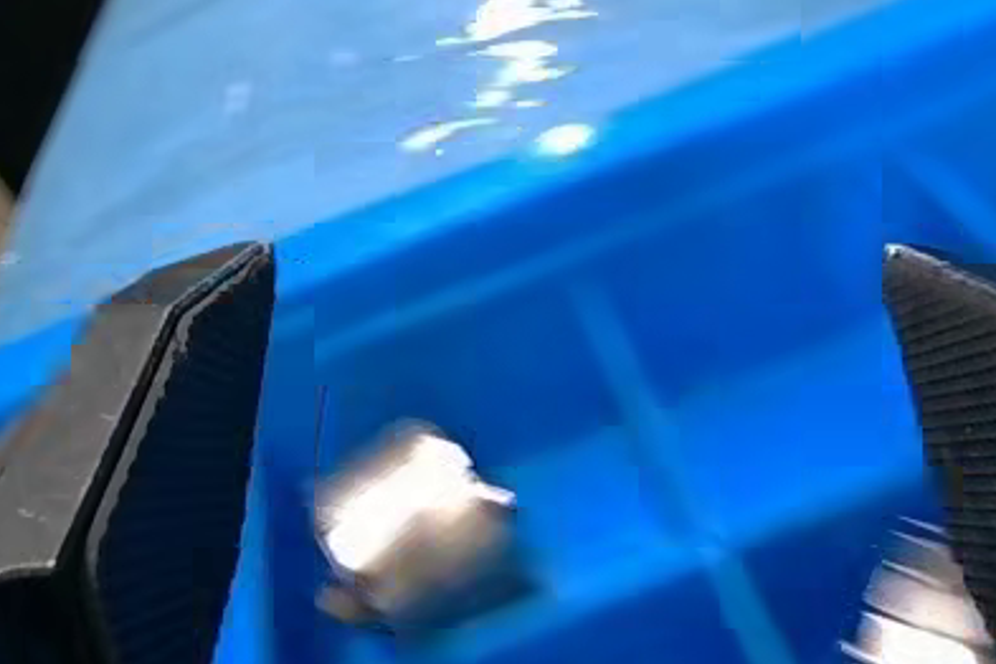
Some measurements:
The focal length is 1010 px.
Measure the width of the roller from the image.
It's about 2.7 cm across.
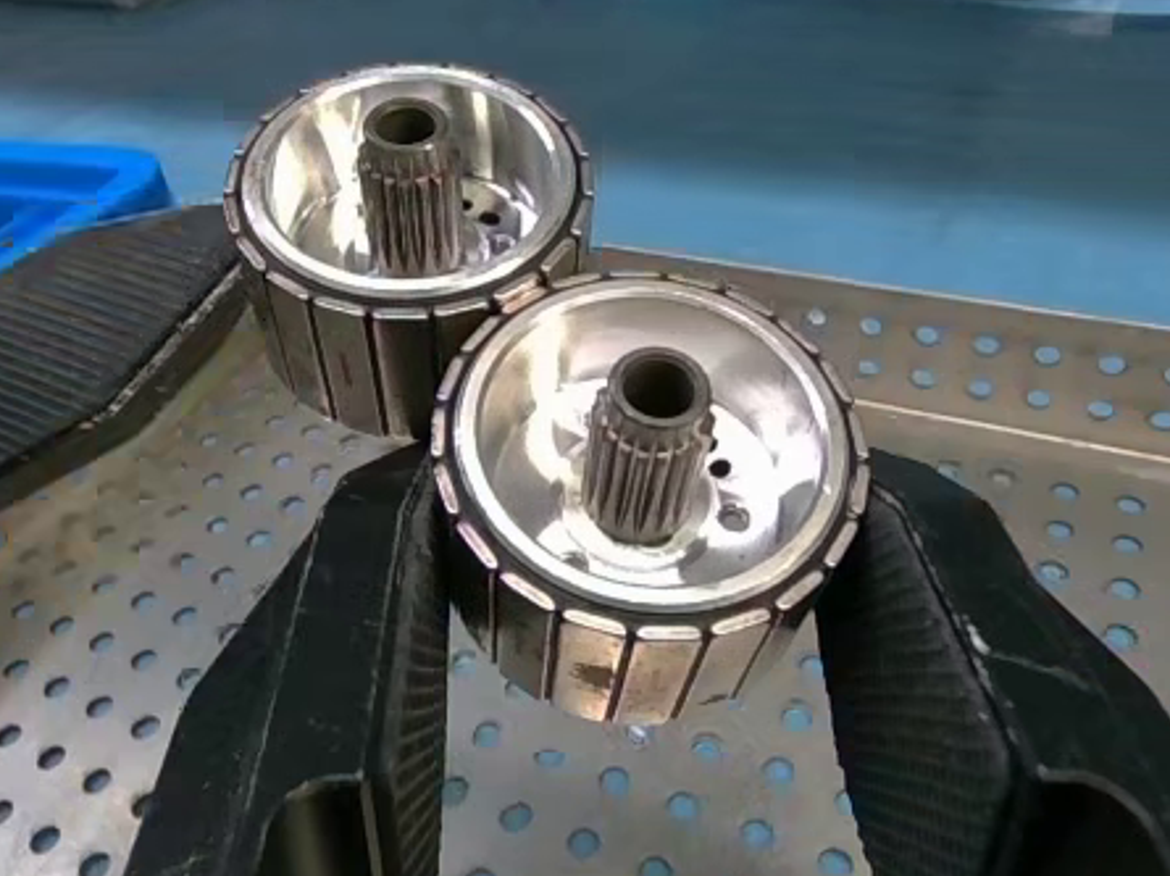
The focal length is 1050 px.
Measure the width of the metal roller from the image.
It's about 3.4 cm across.
